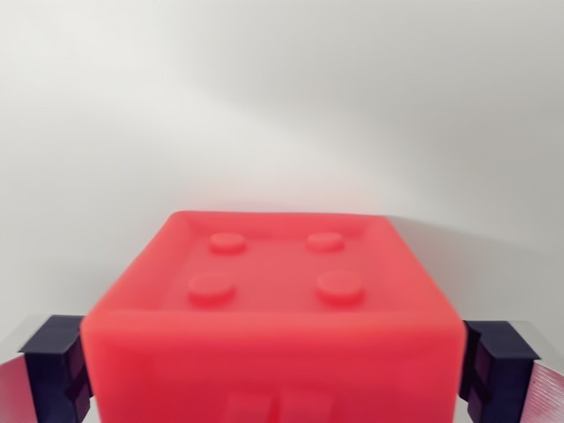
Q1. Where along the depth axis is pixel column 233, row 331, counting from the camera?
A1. 6.5 centimeters

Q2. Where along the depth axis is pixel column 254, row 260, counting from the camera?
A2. 8.8 centimeters

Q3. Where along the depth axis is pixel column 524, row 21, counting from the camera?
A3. 9.5 centimeters

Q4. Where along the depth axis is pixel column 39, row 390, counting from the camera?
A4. 8.5 centimeters

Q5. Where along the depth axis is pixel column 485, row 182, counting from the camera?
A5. 10.5 centimeters

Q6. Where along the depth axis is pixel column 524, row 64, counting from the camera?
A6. 9.7 centimeters

